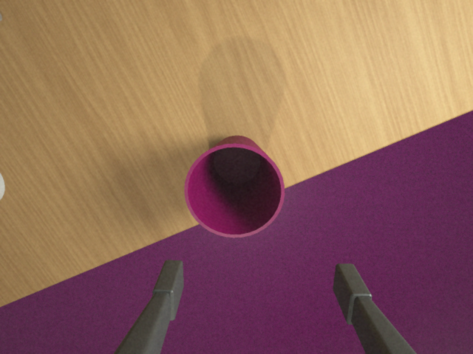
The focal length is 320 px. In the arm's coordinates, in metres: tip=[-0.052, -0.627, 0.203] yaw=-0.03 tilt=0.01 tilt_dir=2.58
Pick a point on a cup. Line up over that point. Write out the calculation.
Cup: at (234, 188)
Going straight down, the gripper lands at: (250, 160)
Gap right in the image ≈ -0.017 m
Gap up in the image ≈ -0.031 m
Image right, in the arm's axes = (cos(yaw), sin(yaw)) = (cos(-0.03), sin(-0.03)) = (1.000, -0.030)
Image up, in the arm's axes = (-sin(yaw), cos(yaw)) = (0.030, 1.000)
Move = gap right × image right + gap up × image up = -0.017 × (1.000, -0.030) + (-0.031) × (0.030, 1.000) = (-0.018, -0.030) m
New position = tip + move = (-0.052, -0.627) + (-0.018, -0.030) = (-0.070, -0.657) m
Distance to move = √((-0.018)² + (-0.030)²) = 0.035 m
Lined up already (within 0.02 m)? 0.035 ≥ 0.02, so no
